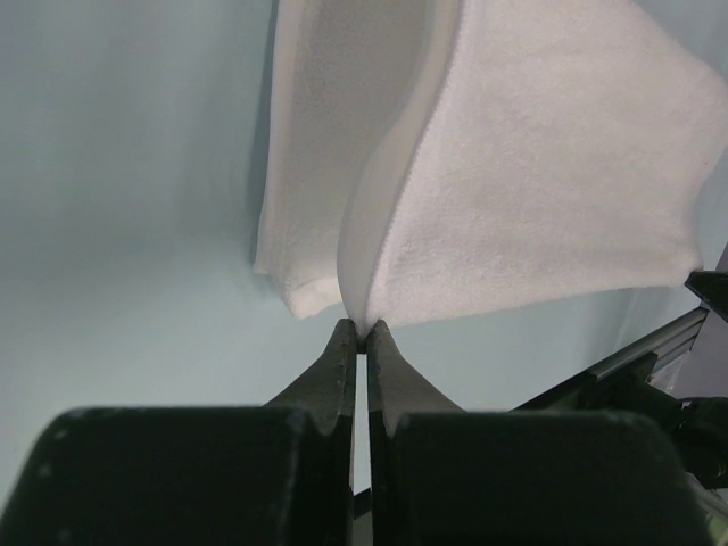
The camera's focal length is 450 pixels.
the spot at pixel x=568, y=115 camera range	25.3cm
sensor-to-spot at pixel x=330, y=265 distance	19.5cm
Euclidean the spot at pixel x=507, y=196–the spot at pixel x=568, y=115	6.3cm
